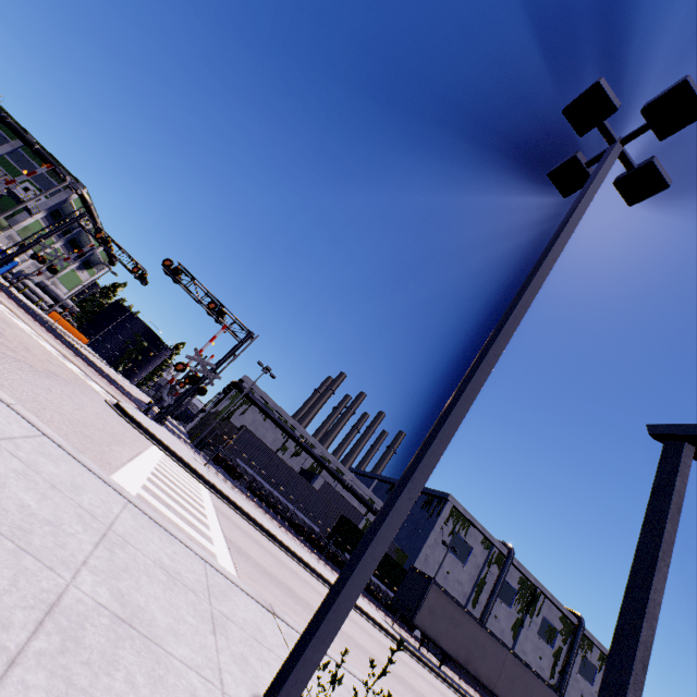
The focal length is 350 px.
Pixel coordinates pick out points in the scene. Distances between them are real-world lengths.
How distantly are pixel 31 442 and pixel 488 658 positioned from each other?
30017 mm

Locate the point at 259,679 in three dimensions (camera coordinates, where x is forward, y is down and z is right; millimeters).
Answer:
(2904, 2755, -740)

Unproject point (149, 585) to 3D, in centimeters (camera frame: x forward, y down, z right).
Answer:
(288, 196, -164)

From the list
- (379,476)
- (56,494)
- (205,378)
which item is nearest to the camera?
(56,494)

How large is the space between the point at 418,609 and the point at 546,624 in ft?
146

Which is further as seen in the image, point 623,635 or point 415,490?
point 623,635

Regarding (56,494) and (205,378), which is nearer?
(56,494)

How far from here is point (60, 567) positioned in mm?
2197

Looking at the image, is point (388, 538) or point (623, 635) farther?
point (623, 635)

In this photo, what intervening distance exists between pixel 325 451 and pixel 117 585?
164 feet

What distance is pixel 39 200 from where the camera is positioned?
44594 mm

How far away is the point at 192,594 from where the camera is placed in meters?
3.37

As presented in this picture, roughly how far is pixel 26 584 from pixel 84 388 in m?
14.1

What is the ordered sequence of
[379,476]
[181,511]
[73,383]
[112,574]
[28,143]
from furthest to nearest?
[379,476]
[28,143]
[73,383]
[181,511]
[112,574]

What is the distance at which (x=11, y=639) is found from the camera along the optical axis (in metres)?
1.51

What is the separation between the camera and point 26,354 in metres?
10.1

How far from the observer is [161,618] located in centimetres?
258

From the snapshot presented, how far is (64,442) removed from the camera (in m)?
4.39

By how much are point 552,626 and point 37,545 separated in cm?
7006

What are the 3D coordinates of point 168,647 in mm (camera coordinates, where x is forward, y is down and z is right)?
(2326, 1995, -1203)

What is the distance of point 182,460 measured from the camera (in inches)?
585

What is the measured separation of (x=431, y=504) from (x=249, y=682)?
170 feet

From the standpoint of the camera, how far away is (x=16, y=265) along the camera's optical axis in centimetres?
4562
